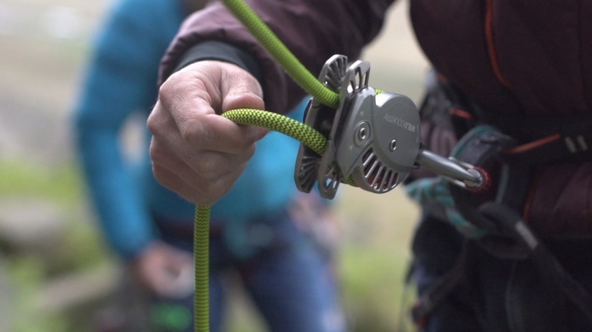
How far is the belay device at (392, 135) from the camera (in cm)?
96.8
